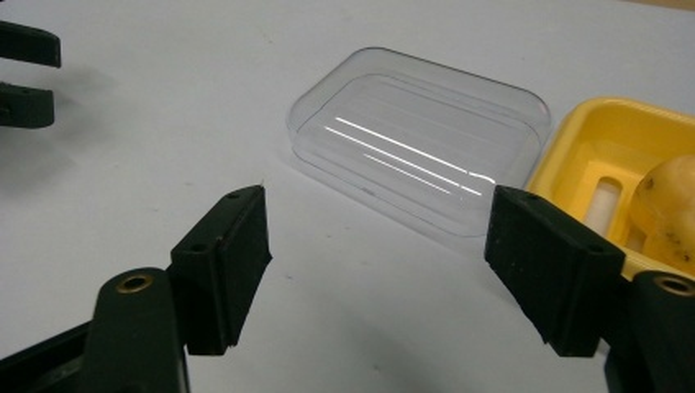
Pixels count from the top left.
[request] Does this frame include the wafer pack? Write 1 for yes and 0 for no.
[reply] 0
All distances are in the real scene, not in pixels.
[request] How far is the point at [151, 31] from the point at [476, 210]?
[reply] About 31.9 centimeters.
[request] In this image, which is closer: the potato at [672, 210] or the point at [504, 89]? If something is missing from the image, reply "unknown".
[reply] The potato at [672, 210].
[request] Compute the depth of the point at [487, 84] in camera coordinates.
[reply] About 23.6 centimeters.
